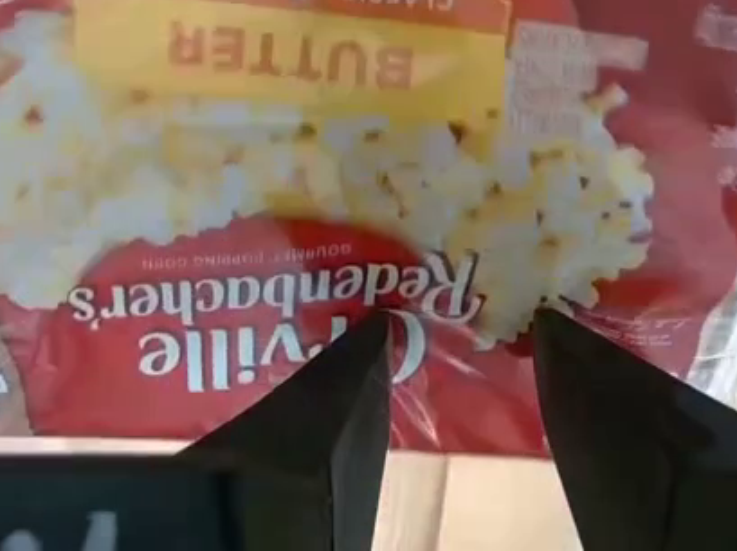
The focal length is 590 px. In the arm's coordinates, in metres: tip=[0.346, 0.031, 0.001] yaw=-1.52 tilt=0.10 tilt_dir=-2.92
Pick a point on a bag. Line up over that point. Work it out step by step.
Bag: pixel (292, 173)
Spot straight below the gripper: (471, 319)
Error right in the picture ≈ -0.032 m
Error up in the picture ≈ 0.030 m
Picture right, in the arm's axes = (cos(yaw), sin(yaw)) = (cos(-1.52), sin(-1.52)) = (0.051, -0.999)
Picture up, in the arm's axes = (-sin(yaw), cos(yaw)) = (0.999, 0.051)
Move = error right · picture right + error up · picture up = -0.032 · (0.051, -0.999) + 0.030 · (0.999, 0.051) = (0.028, 0.033) m
Target = tip + move = (0.346, 0.031) + (0.028, 0.033) = (0.374, 0.064) m
Distance to move = √(0.028² + 0.033²) = 0.043 m
Lined up already (within 0.02 m)? 0.043 ≥ 0.02, so no
